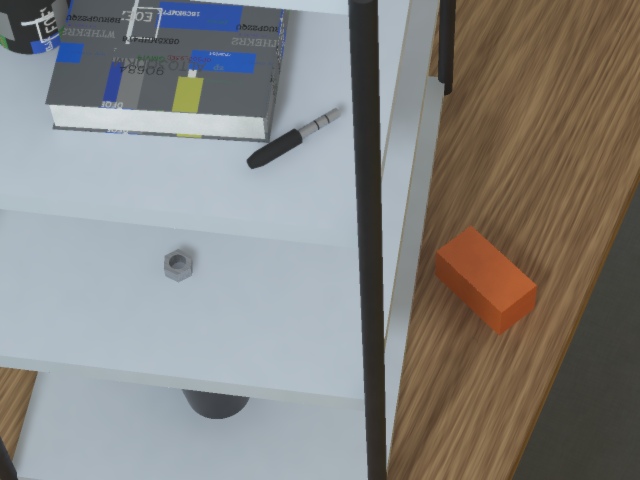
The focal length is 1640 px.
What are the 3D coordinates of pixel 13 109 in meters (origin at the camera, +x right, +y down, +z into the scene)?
(-0.188, -0.080, 1.006)

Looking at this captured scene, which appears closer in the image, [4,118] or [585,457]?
[4,118]

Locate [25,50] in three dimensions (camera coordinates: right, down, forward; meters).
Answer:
(-0.183, -0.118, 1.020)

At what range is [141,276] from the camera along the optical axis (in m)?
1.180

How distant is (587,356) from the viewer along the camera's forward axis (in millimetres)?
2322

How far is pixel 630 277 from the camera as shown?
7.843 feet

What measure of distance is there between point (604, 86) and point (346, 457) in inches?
17.99

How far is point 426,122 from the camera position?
4.930 ft

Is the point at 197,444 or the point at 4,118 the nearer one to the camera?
the point at 4,118

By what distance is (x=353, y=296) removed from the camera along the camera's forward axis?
1.163m

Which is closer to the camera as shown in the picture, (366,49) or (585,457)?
(366,49)

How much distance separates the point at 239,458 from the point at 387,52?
1.430ft

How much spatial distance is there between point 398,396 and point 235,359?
0.843 feet

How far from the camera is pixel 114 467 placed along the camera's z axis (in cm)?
132.4

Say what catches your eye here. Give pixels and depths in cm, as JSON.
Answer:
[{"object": "nut", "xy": [177, 258], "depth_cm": 118.1}, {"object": "block", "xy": [485, 280], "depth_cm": 138.2}]

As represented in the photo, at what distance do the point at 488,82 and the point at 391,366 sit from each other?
0.327 m

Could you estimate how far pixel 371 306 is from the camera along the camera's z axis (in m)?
0.999

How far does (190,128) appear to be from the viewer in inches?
38.73
